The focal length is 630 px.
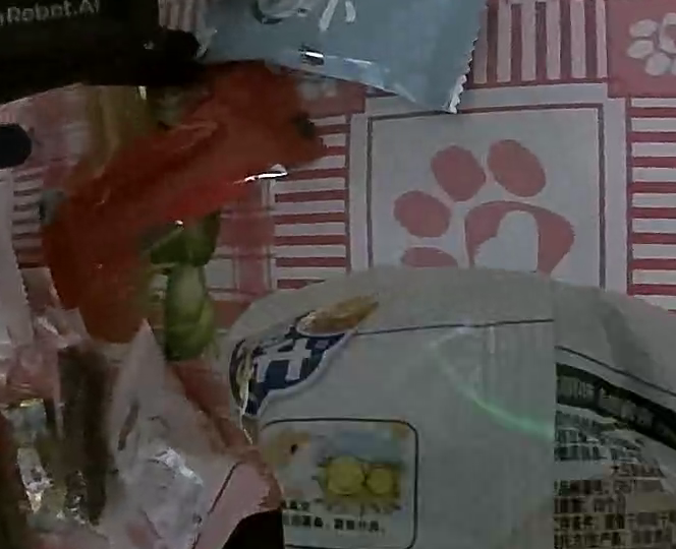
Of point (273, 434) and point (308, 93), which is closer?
point (273, 434)

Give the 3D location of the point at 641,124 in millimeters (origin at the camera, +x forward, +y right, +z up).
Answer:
(142, 75, 39)

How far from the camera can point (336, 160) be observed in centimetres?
18.9

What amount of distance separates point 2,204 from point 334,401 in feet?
0.843

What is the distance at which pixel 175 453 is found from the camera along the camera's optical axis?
24.4 centimetres

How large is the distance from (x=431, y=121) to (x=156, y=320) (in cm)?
13.0

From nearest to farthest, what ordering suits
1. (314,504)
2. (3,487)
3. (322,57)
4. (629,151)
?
(314,504)
(629,151)
(322,57)
(3,487)

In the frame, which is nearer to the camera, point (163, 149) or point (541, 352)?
point (541, 352)

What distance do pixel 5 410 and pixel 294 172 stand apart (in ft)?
0.746

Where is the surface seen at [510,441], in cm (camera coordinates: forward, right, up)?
(8.7, 2.5, -2.5)

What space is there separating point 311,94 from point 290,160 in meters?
0.022

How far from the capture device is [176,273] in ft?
0.745

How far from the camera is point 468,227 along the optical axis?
169mm

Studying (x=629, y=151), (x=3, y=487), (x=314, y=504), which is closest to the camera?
(x=314, y=504)

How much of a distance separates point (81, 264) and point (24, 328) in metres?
0.059

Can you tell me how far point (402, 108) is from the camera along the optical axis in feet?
0.578

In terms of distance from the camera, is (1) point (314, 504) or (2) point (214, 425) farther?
(2) point (214, 425)

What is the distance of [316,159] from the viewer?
0.192 meters

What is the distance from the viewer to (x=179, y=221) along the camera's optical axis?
8.82 inches

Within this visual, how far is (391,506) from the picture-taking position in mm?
87

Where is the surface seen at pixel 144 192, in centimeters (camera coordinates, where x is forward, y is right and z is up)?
(23.1, -7.5, 3.1)

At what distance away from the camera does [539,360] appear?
91 millimetres

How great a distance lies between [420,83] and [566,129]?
44mm
